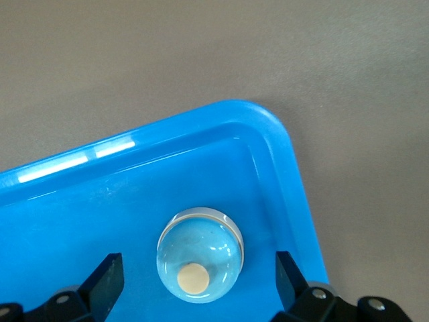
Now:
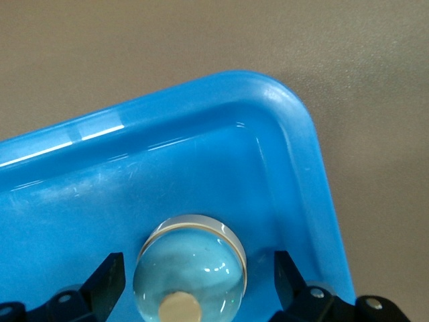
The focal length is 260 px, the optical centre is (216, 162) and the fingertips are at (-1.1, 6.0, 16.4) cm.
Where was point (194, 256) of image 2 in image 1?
[202, 238]
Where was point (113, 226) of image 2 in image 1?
[137, 217]
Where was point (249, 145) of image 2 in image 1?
[243, 153]
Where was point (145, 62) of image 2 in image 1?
[161, 89]
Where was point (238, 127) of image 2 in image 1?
[235, 139]
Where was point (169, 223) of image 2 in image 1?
[182, 214]
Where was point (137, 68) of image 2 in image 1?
[154, 94]
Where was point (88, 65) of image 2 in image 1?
[117, 91]
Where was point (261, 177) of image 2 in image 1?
[253, 177]
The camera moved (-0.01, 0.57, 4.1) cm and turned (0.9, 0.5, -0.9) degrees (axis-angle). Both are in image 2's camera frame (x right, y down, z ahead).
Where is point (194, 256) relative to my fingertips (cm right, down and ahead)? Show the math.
Match in image 1: (202, 238)
Lens distortion: small
Without the rotation = (202, 238) rotated by (-0.9, -0.5, 0.9) degrees = (198, 242)
Disparity in y = 242 − 256 = -14 px
Pixels from centre = 242 − 162 = 80 px
Depth = (focal length × move down − pixels from centre × move ahead) ÷ disparity = (260 × 0.57 − 80 × 4.1) ÷ (-14) = (148.2 − 328) ÷ (-14) = -179.8 ÷ (-14) = 12.8 cm
Right of the camera = (x − centre x) × depth ÷ focal length = (194 − 216) × 12.8 ÷ 260 = -1.1 cm
Down from the camera = (y − centre y) × depth ÷ focal length = (256 − 162) × 12.8 ÷ 260 = 4.6 cm
From the fingertips = (right, down, depth) − fingertips = (-1.1, 4.6, 12.8) − (-1.1, 6.0, 16.4) = (0.0, -1.4, -3.6) cm
If I closed now, would that point be between the fingertips? maybe
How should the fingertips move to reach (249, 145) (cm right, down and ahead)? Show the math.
Match in image 1: (243, 153)
Lens distortion: small
Without the rotation = (243, 153) rotated by (-0.9, -0.5, 0.9) degrees = (241, 157)
Disparity in y = 157 − 145 = 12 px
Pixels from centre = 157 − 162 = -5 px
Depth = (focal length × move down − pixels from centre × move ahead) ÷ disparity = (260 × 0.57 − (-5) × 4.1) ÷ 12 = (148.2 − (-20.5)) ÷ 12 = 168.7 ÷ 12 = 14.1 cm
Right of the camera = (x − centre x) × depth ÷ focal length = (249 − 216) × 14.1 ÷ 260 = 1.8 cm
Down from the camera = (y − centre y) × depth ÷ focal length = (145 − 162) × 14.1 ÷ 260 = -0.9 cm
From the fingertips = (right, down, depth) − fingertips = (1.8, -0.9, 14.1) − (-1.1, 6.0, 16.4) = (2.9, -6.9, -2.3) cm
If I closed now, would that point be between the fingertips? no
